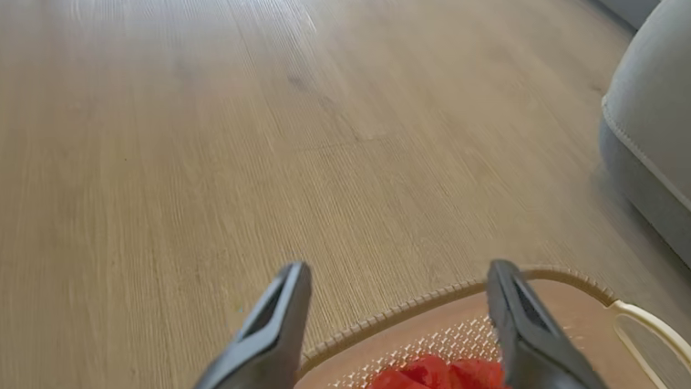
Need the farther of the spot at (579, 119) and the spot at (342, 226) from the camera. spot at (579, 119)
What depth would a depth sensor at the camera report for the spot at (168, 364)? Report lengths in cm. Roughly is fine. 44
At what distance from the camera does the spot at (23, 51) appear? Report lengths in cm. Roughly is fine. 76
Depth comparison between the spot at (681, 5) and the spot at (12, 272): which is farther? spot at (12, 272)
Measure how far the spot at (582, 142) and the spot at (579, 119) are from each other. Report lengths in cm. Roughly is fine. 6
